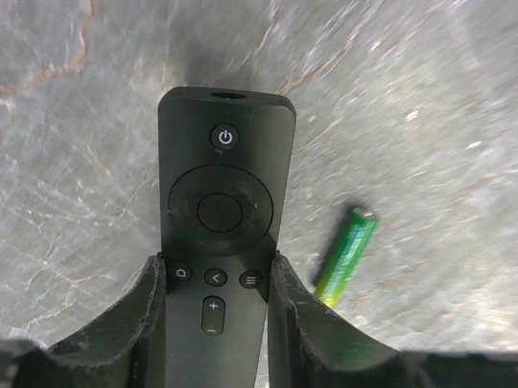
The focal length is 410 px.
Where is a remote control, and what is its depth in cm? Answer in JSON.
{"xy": [226, 129], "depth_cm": 11.9}
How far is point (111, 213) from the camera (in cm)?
16.3
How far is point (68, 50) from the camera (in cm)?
13.5
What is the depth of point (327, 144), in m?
0.15
